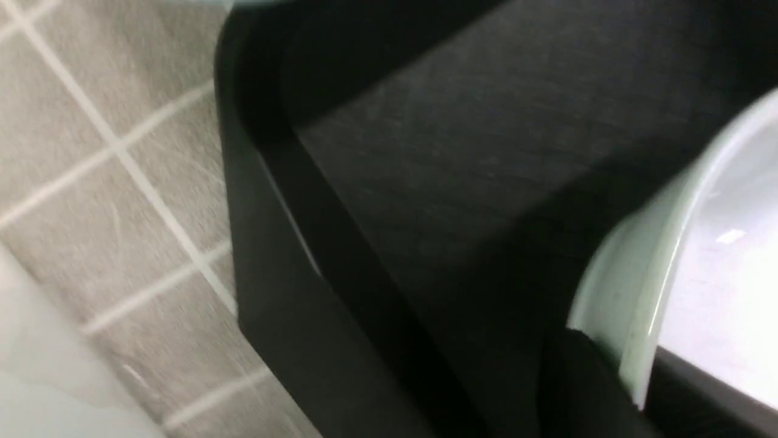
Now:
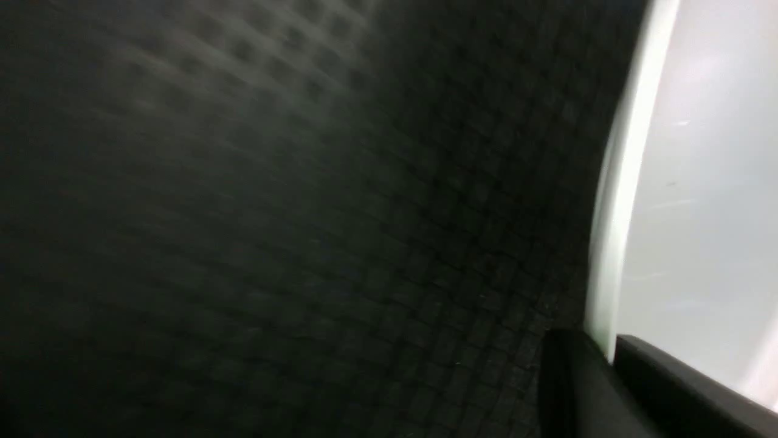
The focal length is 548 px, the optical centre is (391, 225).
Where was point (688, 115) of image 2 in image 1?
out of view
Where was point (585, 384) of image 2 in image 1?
on the gripper
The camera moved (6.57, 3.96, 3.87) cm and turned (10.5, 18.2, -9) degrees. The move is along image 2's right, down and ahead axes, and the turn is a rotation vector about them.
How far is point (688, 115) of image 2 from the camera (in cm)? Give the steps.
Match in image 1: out of view, so can't triangulate
Depth ≈ 19.6 cm
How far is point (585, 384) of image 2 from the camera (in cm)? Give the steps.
Match in image 1: it moves with the camera, so can't triangulate
Depth ≈ 8.4 cm
